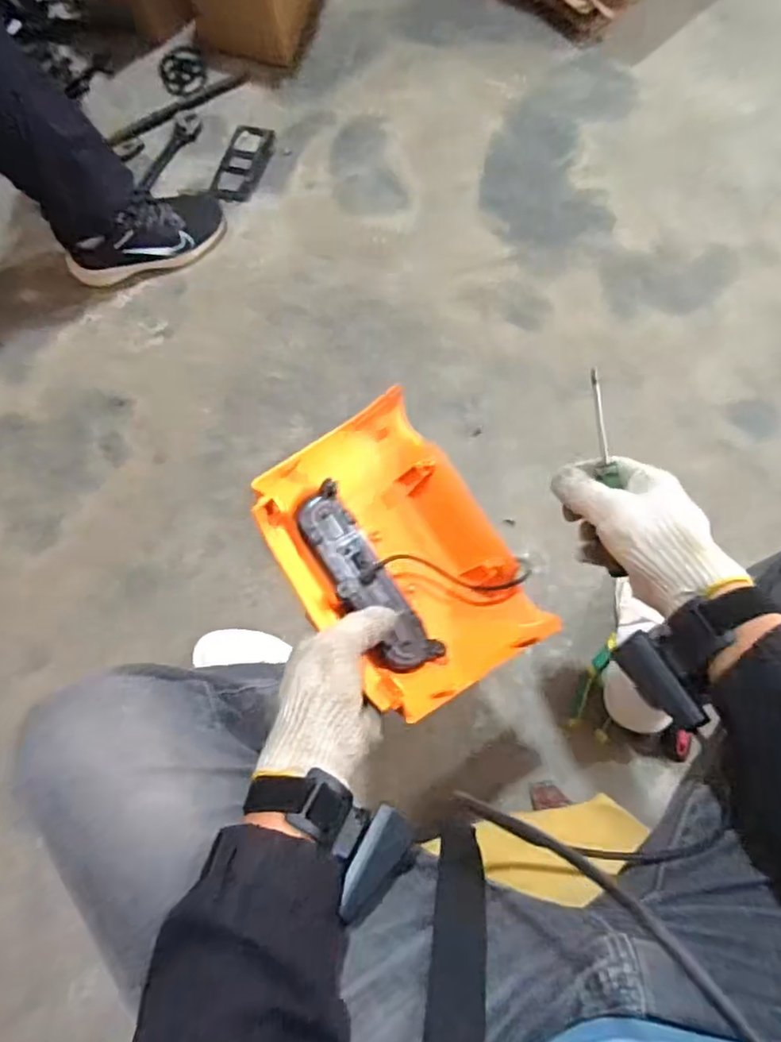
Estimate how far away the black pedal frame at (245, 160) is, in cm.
102.2
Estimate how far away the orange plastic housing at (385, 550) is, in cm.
49.8
